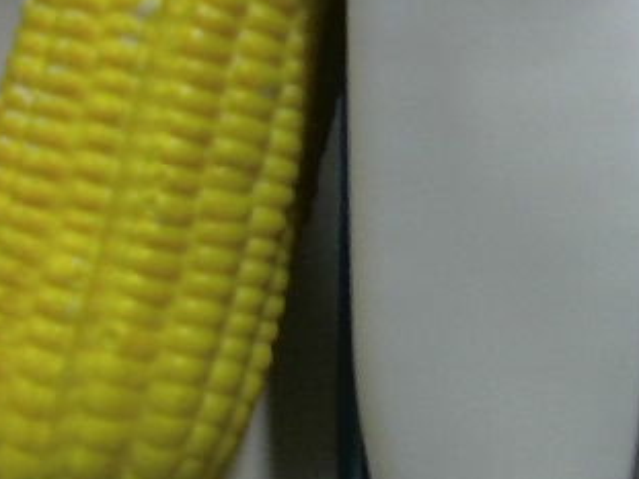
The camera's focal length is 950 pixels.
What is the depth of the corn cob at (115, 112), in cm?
14.7
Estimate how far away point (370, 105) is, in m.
0.120
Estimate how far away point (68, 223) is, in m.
0.144
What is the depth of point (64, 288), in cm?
14.4
